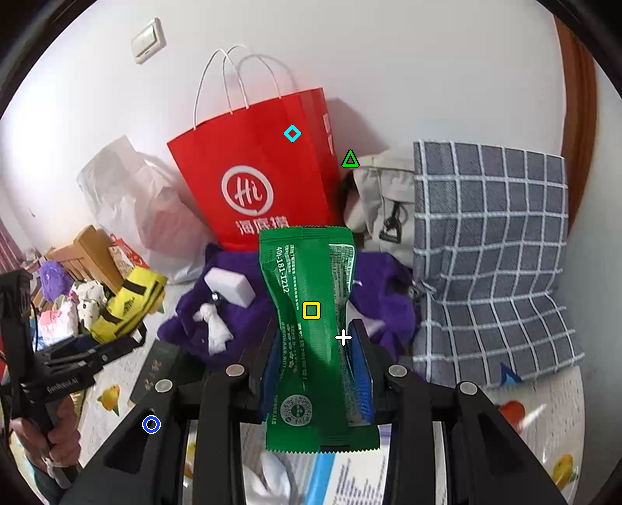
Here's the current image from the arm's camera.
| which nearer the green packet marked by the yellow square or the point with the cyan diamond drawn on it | The green packet marked by the yellow square. |
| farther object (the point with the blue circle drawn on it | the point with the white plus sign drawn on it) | The point with the white plus sign drawn on it. |
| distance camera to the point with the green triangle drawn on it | 387 mm. |
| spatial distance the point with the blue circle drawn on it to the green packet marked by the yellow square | 81 mm. |
